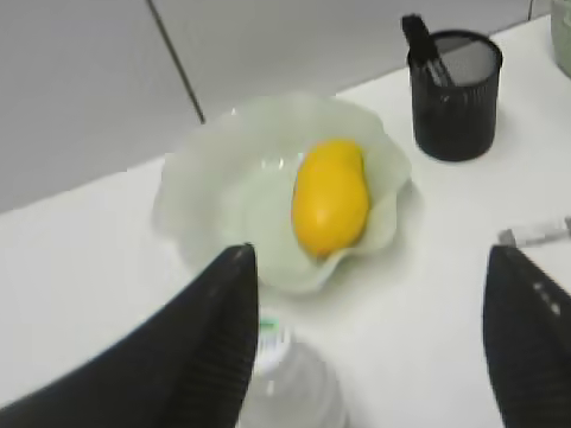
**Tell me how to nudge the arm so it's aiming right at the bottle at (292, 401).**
33 millimeters to the left and 149 millimeters down

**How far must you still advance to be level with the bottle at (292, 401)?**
about 115 millimeters

